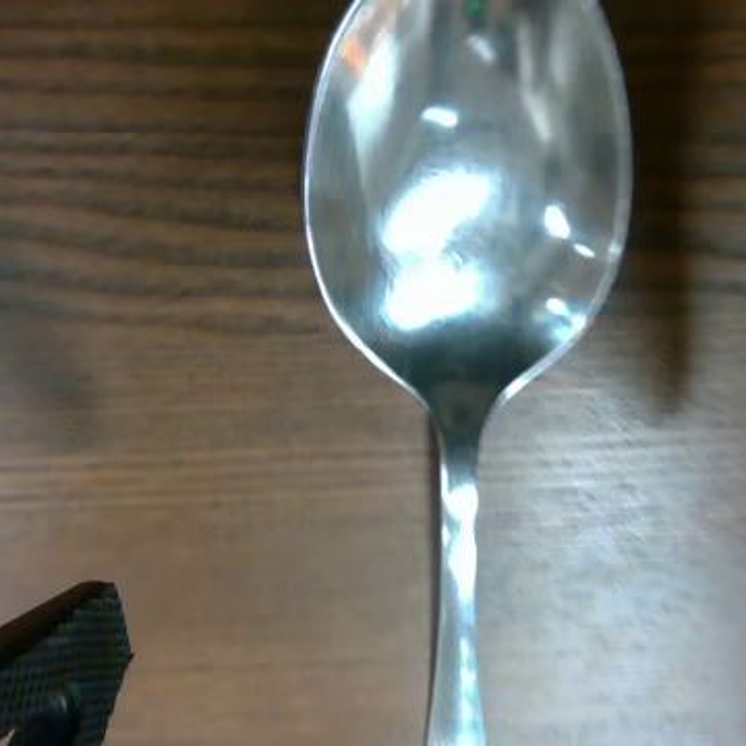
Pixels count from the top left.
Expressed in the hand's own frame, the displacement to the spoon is 4mm right, 59mm up and 19mm forward.
